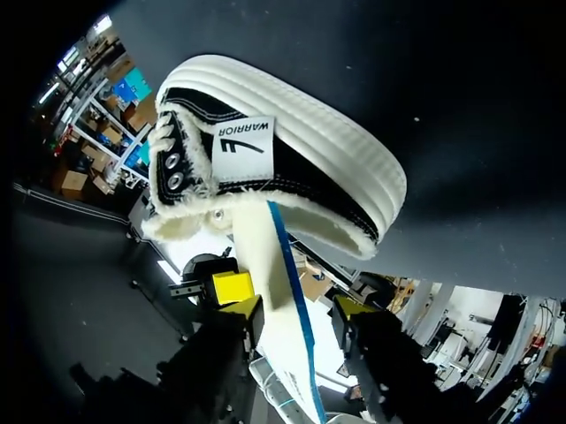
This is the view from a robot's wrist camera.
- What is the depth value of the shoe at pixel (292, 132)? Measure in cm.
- 8.6 centimetres.
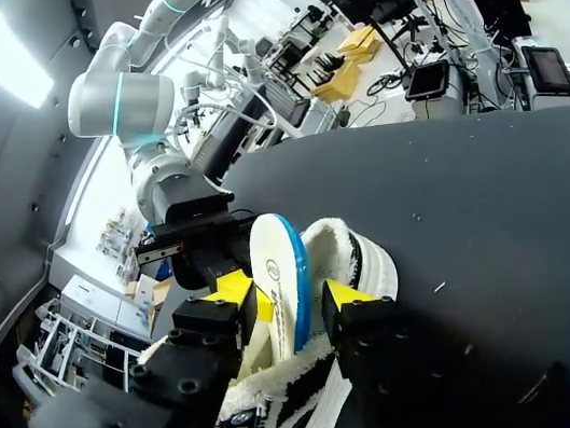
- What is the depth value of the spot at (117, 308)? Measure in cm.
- 311.1 centimetres.
